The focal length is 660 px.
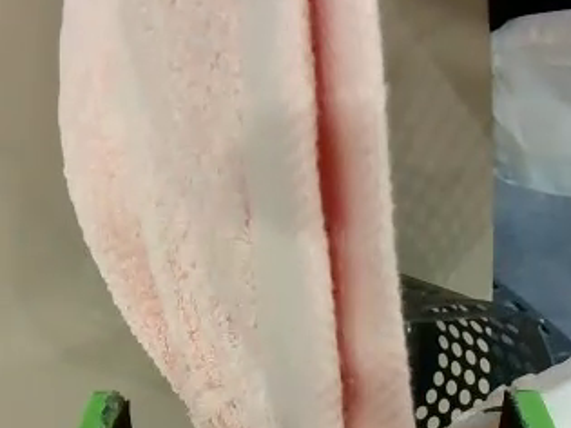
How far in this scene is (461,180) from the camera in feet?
2.07

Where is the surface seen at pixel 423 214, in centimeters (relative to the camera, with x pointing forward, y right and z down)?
(62.6, 13.4, 0.0)

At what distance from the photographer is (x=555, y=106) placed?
0.55 m

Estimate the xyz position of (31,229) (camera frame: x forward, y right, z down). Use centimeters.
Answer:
(52.5, -21.5, 1.2)

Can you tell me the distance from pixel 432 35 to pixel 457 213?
0.581 feet

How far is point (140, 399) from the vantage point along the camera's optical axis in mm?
583

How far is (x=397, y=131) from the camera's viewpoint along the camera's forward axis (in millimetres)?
600

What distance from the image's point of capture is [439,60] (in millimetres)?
597

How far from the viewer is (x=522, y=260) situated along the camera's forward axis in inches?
70.35

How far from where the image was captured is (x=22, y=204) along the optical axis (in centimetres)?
51.8

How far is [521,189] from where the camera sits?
173.2cm

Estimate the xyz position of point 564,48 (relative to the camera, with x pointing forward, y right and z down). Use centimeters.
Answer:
(51.0, 23.7, -14.3)

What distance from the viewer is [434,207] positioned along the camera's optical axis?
629 mm
